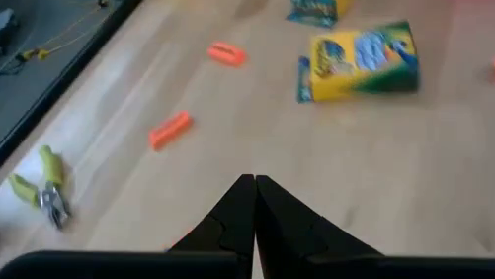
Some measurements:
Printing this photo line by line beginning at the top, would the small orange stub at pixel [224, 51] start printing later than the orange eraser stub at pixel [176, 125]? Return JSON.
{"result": "no"}
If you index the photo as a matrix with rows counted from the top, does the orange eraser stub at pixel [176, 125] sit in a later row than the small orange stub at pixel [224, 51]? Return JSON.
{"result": "yes"}
